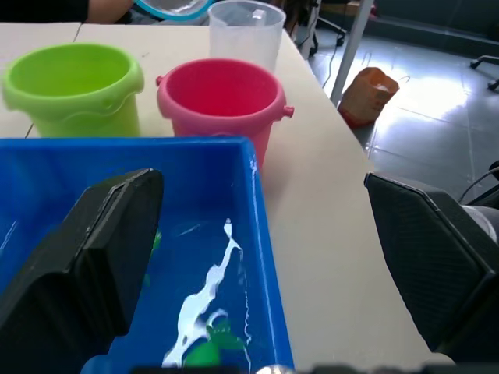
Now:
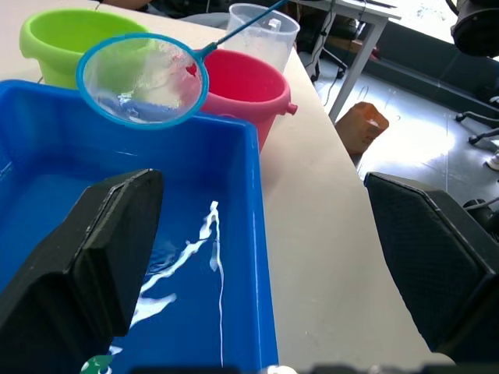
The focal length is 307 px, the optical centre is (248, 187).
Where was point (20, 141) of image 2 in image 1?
[23, 196]
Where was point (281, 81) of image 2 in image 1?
[273, 83]
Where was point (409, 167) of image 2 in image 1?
[426, 127]
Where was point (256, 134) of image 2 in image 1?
[253, 148]
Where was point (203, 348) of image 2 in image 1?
out of view
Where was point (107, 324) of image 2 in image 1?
on the gripper
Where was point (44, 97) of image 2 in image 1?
[35, 151]
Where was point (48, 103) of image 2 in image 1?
[41, 156]
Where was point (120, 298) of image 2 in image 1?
on the gripper
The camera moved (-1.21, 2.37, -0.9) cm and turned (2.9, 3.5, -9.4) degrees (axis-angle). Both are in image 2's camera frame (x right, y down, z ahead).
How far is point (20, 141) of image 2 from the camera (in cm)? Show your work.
In image 1: (23, 196)
Lens distortion: small
Corrected for the turn = (23, 196) rotated by (-2.9, -3.5, 9.4) degrees = (-7, 172)
Disparity in y = 172 − 141 = 31 px
Pixels from centre = 172 − 187 = -15 px
Depth = (focal length × move down − pixels from centre × move ahead) ÷ disparity = (307 × 2.37 − (-15) × (-0.9)) ÷ 31 = (727.59 − 13.5) ÷ 31 = 714.09 ÷ 31 = 23.0 cm
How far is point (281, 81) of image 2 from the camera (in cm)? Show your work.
In image 1: (273, 83)
Lens distortion: small
Corrected for the turn = (273, 83) rotated by (-2.9, -3.5, 9.4) degrees = (269, 104)
Disparity in y = 104 − 81 = 23 px
Pixels from centre = 104 − 187 = -83 px
Depth = (focal length × move down − pixels from centre × move ahead) ÷ disparity = (307 × 2.37 − (-83) × (-0.9)) ÷ 23 = (727.59 − 74.7) ÷ 23 = 652.89 ÷ 23 = 28.4 cm
